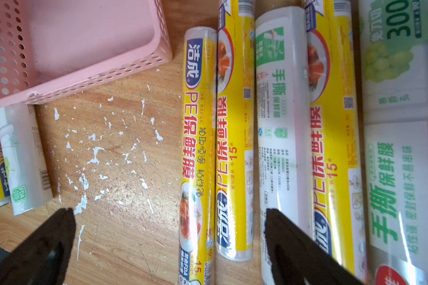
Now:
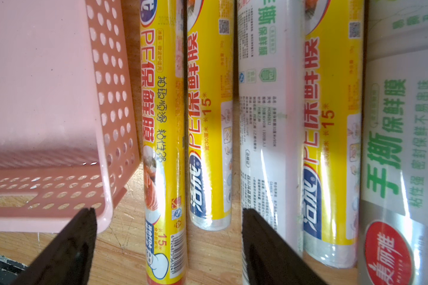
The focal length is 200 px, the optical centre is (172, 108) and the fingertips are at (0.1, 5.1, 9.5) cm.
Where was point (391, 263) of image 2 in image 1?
out of view
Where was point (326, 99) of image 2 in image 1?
[329, 154]
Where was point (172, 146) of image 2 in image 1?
[206, 183]
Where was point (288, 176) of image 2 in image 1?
[300, 216]
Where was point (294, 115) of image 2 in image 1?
[304, 166]
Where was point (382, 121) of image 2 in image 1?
[379, 176]
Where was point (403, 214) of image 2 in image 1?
[405, 260]
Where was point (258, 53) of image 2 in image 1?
[273, 116]
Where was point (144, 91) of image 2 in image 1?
[186, 138]
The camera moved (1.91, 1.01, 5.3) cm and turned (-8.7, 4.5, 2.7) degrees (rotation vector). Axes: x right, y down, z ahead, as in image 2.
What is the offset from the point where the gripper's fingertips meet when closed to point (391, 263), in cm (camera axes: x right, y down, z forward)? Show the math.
In image 1: out of view, so can't triangulate
Estimated depth ≈ 14.6 cm
Right of the camera ≈ 16.0 cm
Down from the camera ≈ 10.6 cm
Offset = (right, down, depth) − fingertips = (16.0, 10.6, 14.6) − (0.1, 5.1, 9.5) = (15.9, 5.5, 5.1) cm
Would the fingertips close on that exact spot? no
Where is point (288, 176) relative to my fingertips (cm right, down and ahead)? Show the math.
In image 1: (300, 216)
Lens distortion: small
Corrected for the turn = (300, 216) rotated by (8.7, -4.5, -2.7) degrees = (276, 171)
Shift in x = 276 − 288 = -12 px
Pixels from centre = 276 − 172 = 104 px
Depth = (focal length × move right − pixels from centre × move ahead) / shift = (200 × 1.91 − 104 × 5.3) / (-12) = (382 − 551.2) / (-12) = -169.2 / (-12) = 14.1 cm
Right of the camera ≈ 8.2 cm
Down from the camera ≈ 4.4 cm
Offset = (right, down, depth) − fingertips = (8.2, 4.4, 14.1) − (0.1, 5.1, 9.5) = (8.1, -0.7, 4.6) cm
Would the fingertips close on that exact spot? no
